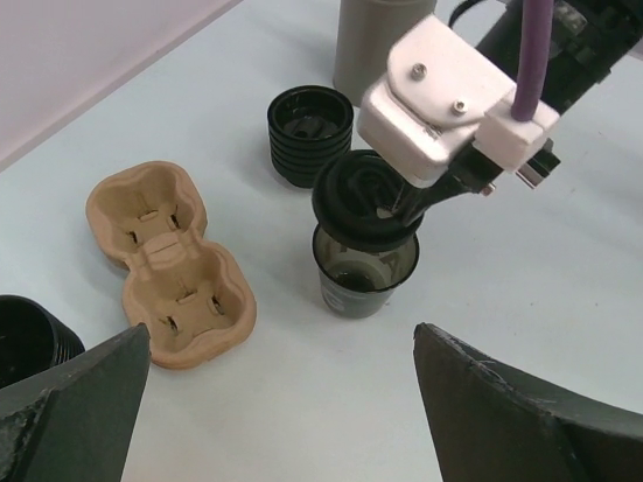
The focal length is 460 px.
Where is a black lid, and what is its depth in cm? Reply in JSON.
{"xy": [357, 186], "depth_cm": 35.1}
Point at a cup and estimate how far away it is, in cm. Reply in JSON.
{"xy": [2, 339], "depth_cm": 34.4}
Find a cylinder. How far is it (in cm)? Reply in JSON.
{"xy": [370, 23], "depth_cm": 48.5}
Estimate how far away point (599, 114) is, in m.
0.570
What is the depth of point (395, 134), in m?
0.177
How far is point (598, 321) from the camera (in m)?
0.443
